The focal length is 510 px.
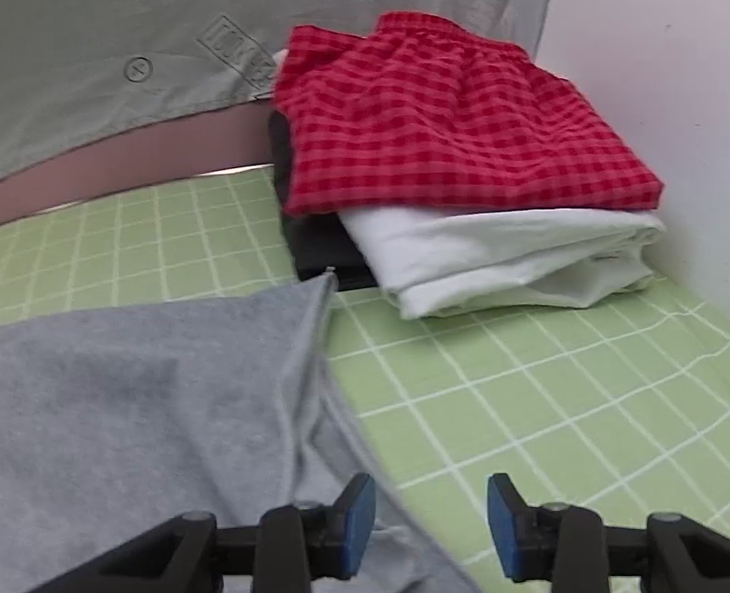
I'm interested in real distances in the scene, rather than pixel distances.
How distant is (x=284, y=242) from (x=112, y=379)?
18.6cm

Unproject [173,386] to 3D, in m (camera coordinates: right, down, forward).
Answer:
(-0.104, 0.046, 0.258)

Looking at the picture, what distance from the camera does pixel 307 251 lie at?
13.59 inches

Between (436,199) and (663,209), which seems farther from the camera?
(663,209)

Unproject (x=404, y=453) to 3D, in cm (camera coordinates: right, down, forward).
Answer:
(1.8, 7.6, 23.9)

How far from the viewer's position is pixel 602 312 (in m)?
0.348

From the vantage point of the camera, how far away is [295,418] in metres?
0.244

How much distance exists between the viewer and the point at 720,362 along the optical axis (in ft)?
0.998

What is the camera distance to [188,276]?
14.18 inches

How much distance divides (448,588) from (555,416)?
0.126m

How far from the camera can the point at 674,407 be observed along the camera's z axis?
26.8cm

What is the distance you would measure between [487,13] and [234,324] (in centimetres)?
45.0

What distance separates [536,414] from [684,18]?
0.352 m

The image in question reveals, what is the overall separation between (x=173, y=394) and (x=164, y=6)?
0.405 m

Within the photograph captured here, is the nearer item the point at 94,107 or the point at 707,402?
the point at 707,402

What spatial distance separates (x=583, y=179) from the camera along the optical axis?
312 millimetres

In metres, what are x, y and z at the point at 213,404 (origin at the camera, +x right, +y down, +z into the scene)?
(-0.079, 0.053, 0.249)

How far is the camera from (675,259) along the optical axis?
0.385 metres

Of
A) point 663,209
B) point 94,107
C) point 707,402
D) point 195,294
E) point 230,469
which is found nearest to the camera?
point 230,469

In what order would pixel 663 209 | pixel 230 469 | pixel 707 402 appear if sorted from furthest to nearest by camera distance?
pixel 663 209, pixel 707 402, pixel 230 469

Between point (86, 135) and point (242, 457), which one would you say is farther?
point (86, 135)

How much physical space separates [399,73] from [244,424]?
0.252m

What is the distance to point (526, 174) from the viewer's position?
0.316 meters
